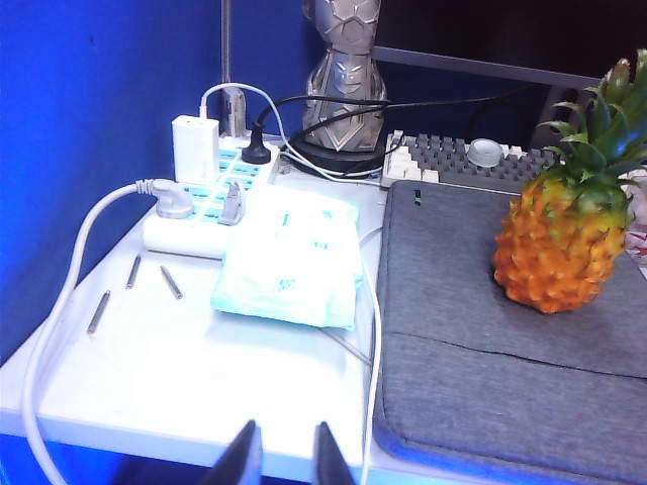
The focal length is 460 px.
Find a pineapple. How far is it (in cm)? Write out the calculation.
Position in the image: (560, 241)
Edges: (534, 306), (629, 69)
Size in pixels = sqrt((629 - 534)**2 + (306 - 69)**2) = 255 px
Actual size ~ 20.2 cm
Distance from the camera = focal length * actual size / size in pixels = 460 * 20.2 / 255 = 36.4 cm
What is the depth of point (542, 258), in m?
0.383
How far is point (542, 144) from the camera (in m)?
0.720
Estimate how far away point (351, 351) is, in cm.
36.7
